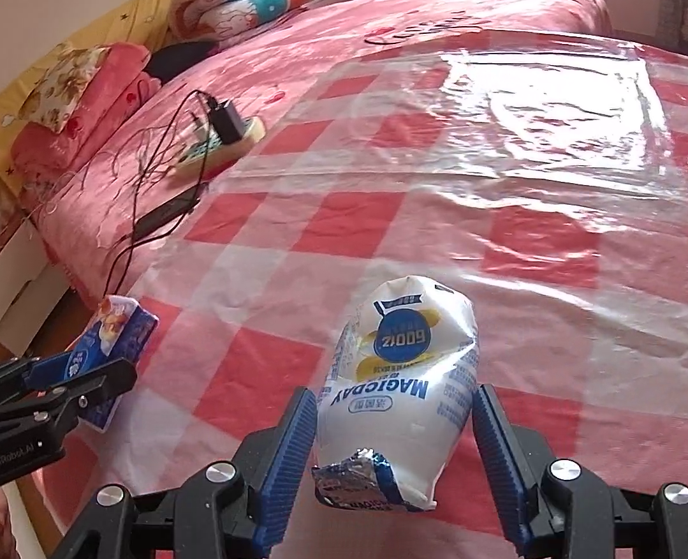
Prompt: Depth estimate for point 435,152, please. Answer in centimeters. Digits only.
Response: 25.5

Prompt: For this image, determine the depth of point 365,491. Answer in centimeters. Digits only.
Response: 9.1

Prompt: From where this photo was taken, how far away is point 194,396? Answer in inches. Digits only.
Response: 7.4

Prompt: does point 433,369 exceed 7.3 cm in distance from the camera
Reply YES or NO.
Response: YES.

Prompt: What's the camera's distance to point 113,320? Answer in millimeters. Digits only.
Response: 190

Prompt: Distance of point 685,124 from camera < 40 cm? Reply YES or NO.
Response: YES.

